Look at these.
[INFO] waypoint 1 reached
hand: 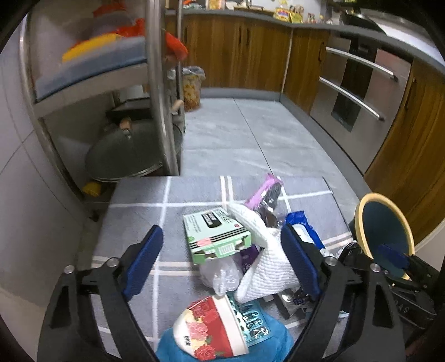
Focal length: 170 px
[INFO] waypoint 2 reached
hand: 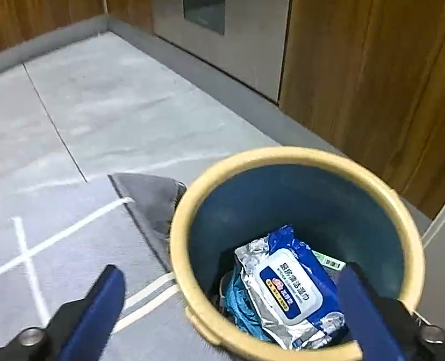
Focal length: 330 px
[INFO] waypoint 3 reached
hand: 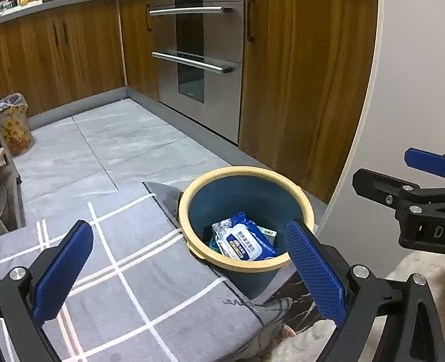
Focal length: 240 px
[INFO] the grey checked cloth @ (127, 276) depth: 354 millimeters.
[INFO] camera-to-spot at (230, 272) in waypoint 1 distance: 183 millimeters.
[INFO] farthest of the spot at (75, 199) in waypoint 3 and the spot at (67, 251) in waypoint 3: The spot at (75, 199) in waypoint 3.
